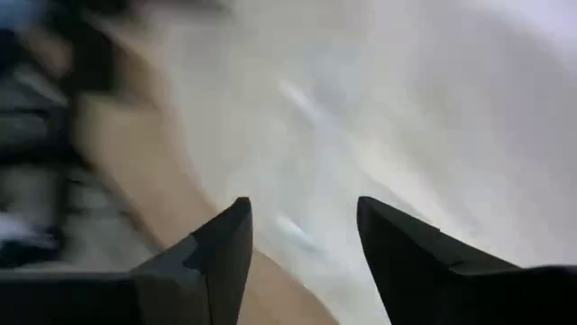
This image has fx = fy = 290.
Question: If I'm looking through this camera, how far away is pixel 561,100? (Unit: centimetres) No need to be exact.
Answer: about 14 cm

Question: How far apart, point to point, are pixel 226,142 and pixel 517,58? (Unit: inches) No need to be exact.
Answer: about 8 in

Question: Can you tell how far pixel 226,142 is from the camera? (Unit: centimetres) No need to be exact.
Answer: about 25 cm

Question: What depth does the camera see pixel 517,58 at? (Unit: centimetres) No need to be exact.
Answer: about 14 cm

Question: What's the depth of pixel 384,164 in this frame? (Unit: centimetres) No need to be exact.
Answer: about 19 cm

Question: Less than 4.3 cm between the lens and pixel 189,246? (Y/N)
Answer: N

